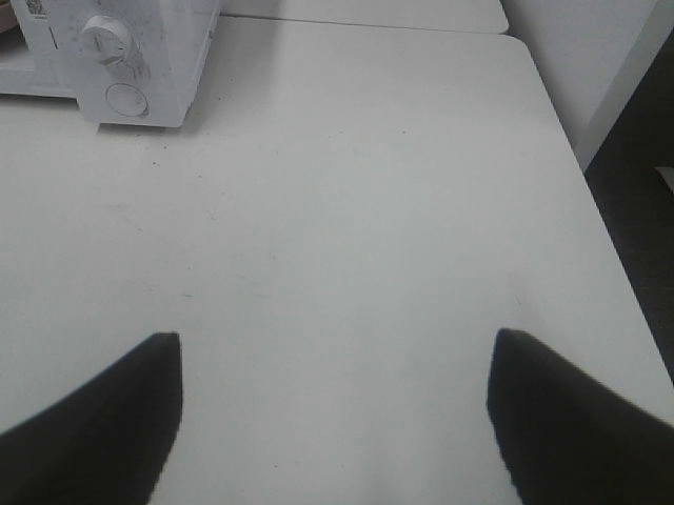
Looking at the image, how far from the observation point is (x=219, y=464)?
328mm

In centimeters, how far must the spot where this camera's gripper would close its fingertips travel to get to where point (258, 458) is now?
24.3

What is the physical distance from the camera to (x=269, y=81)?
1.966 feet

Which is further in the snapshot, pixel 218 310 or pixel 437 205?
pixel 437 205

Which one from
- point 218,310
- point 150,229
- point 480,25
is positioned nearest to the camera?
point 218,310

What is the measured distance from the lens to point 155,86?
0.475 m

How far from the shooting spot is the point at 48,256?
42.2cm

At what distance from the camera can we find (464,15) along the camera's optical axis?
726 millimetres

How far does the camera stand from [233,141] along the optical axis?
0.527 m

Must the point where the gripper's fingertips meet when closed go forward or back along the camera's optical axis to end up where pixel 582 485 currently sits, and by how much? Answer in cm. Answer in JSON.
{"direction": "back", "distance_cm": 3.7}

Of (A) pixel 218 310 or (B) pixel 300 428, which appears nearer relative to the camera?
(B) pixel 300 428

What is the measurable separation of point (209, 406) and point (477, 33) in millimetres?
580

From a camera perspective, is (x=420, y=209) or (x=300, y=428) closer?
(x=300, y=428)

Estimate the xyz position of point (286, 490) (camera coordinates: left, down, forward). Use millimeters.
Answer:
(30, 157, 320)

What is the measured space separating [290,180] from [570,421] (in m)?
0.425

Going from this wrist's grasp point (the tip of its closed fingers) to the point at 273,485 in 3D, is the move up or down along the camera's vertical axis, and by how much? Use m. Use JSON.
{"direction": "down", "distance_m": 0.123}

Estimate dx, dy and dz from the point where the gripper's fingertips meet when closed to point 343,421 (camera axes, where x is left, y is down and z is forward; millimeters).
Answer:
(-5, 94, 228)

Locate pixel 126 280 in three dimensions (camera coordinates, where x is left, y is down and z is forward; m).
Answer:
(0.163, 0.038, 0.412)

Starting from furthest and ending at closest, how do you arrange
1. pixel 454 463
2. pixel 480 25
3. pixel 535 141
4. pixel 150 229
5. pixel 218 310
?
1. pixel 480 25
2. pixel 535 141
3. pixel 150 229
4. pixel 218 310
5. pixel 454 463

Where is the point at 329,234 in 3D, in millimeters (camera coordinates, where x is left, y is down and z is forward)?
(6, 2, 455)

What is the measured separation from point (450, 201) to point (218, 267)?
220 mm

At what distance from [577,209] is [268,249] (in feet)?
0.953

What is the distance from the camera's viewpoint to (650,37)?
495mm

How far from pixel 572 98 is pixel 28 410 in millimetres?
598

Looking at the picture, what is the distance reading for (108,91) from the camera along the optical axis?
1.567 ft

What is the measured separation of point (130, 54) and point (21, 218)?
0.165 metres

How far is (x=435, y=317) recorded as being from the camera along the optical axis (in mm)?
406
